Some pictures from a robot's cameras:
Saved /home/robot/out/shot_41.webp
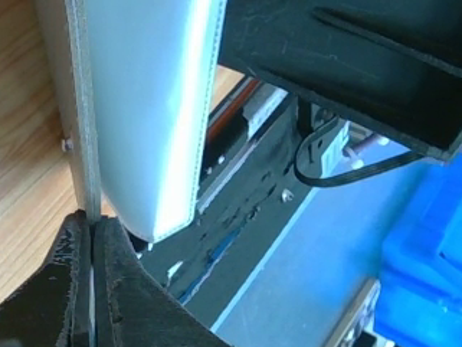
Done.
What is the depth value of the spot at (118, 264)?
Approx. 0.108 m
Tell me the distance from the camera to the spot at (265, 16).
Approx. 0.181 m
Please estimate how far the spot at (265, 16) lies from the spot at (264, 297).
Approx. 0.314 m
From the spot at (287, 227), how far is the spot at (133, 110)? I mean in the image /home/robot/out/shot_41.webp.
Approx. 0.292 m
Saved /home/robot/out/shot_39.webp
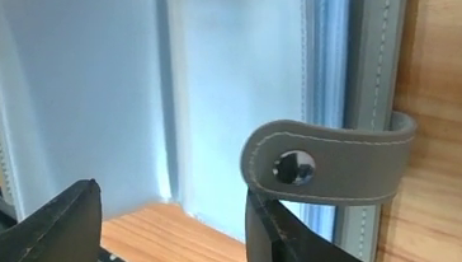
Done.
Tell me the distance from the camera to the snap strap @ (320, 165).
Approx. 0.130 m
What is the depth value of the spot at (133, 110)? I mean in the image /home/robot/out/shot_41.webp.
Approx. 0.163 m
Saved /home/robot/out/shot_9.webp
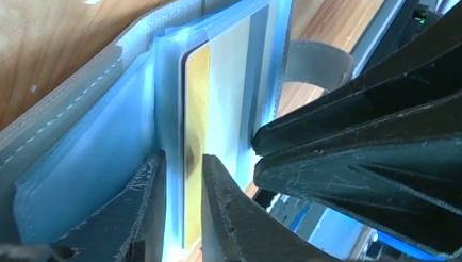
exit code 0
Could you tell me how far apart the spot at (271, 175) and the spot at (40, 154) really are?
Approx. 0.092 m
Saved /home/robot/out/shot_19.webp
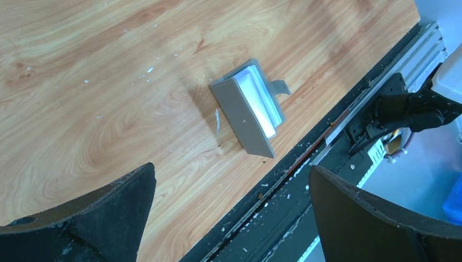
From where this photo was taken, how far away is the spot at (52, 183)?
Approx. 0.278 m
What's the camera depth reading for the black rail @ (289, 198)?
Approx. 0.426 m
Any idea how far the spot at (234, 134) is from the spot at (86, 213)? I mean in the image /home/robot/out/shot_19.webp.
Approx. 0.304 m
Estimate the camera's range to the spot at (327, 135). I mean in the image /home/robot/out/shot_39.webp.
Approx. 0.130 m
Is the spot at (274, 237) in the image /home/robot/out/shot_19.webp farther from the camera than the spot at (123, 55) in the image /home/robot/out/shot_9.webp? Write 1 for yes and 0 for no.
1
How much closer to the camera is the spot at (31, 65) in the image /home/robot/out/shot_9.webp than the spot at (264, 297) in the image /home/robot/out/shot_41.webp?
0.367 m
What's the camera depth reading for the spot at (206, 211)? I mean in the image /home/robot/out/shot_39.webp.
Approx. 0.204 m
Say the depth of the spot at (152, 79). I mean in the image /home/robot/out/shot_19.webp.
Approx. 0.327 m
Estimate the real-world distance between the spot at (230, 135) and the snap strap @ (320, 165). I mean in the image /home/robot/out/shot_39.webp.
Approx. 0.056 m
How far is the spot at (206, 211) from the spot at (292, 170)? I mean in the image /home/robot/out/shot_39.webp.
Approx. 0.079 m
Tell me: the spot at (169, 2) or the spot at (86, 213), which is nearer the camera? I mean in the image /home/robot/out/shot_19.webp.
The spot at (86, 213)
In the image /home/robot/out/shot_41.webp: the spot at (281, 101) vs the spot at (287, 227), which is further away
The spot at (287, 227)
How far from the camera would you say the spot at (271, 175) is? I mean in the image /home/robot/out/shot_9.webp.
Approx. 0.174 m
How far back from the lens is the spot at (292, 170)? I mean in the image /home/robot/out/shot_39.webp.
Approx. 0.131 m
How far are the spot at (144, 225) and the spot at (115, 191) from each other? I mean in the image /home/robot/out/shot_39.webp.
Approx. 0.053 m
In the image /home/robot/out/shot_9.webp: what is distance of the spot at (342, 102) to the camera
Approx. 0.177 m
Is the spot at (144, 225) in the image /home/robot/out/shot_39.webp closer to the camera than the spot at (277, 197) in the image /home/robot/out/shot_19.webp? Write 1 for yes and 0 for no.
1
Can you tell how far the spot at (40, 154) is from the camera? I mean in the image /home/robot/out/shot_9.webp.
Approx. 0.105 m
